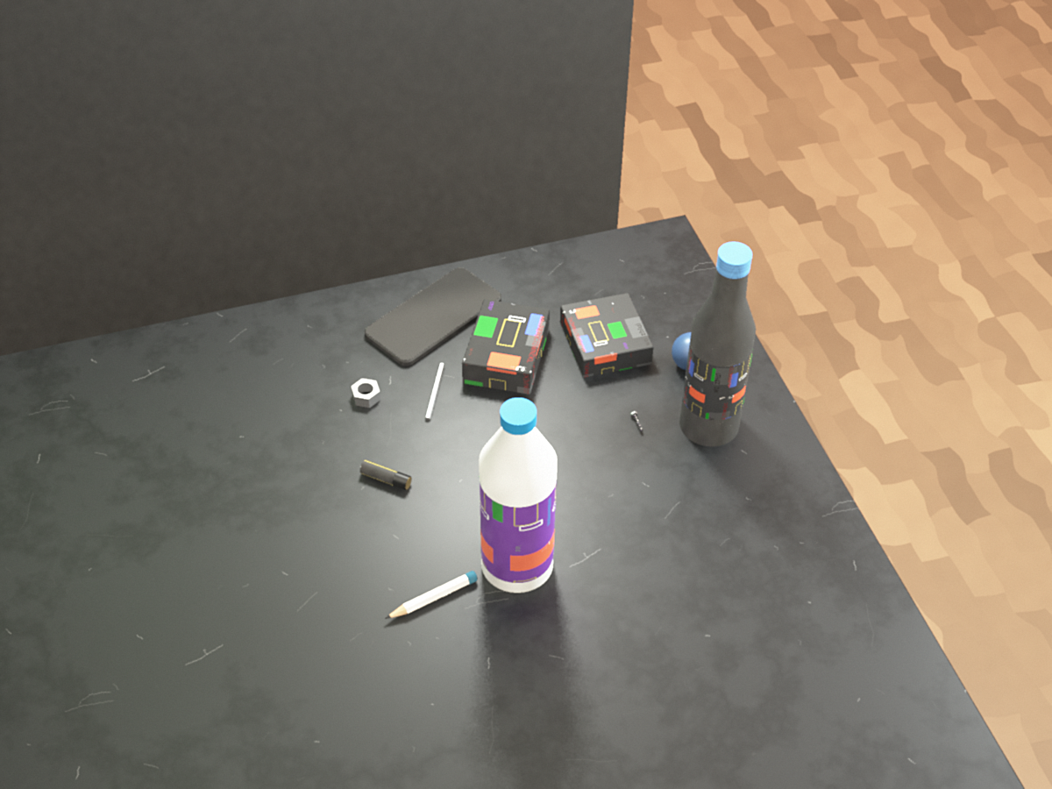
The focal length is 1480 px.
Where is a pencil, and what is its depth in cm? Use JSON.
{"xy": [435, 594], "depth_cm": 133.7}
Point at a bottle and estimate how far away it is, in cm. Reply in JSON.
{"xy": [517, 501], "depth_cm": 125.2}
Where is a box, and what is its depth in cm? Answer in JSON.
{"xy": [606, 335], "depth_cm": 153.7}
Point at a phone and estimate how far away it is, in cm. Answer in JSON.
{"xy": [430, 316], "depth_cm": 157.9}
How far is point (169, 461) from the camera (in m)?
1.452
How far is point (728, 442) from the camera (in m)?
1.474
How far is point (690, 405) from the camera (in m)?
1.445
